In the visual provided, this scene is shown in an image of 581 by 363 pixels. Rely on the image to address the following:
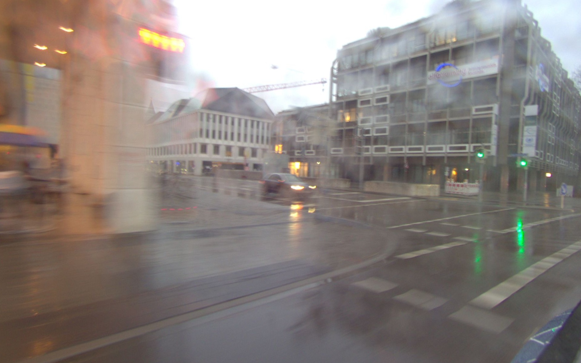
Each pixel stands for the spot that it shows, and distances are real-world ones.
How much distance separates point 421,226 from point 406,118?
122 feet

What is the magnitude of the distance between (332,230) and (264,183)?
12184mm

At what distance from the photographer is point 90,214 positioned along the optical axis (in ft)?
31.4

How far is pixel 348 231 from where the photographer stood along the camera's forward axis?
8.70 meters

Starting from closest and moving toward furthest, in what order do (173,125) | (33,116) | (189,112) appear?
(33,116), (189,112), (173,125)

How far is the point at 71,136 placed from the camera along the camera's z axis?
18986mm

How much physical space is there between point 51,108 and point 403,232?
5954 centimetres

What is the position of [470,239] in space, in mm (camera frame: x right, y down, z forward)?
(4544, 1426, 8257)

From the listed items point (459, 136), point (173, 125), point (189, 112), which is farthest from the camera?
point (173, 125)

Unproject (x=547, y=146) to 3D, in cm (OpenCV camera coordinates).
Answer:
(3813, -504, 4862)

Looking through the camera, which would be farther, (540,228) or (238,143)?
(238,143)

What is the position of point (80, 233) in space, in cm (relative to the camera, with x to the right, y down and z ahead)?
(-450, 107, 679)

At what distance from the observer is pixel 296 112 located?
423 inches

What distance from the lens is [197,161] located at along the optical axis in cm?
6618

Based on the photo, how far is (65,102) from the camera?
74.8ft

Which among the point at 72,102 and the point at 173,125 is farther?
the point at 173,125

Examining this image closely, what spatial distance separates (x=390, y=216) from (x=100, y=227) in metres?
9.35

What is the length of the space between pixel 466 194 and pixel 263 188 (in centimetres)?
1864

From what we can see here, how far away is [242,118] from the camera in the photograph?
72419mm

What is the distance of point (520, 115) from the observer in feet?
117

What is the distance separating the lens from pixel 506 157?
34809 mm

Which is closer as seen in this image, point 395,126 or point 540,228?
point 540,228

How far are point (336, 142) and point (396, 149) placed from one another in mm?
10530
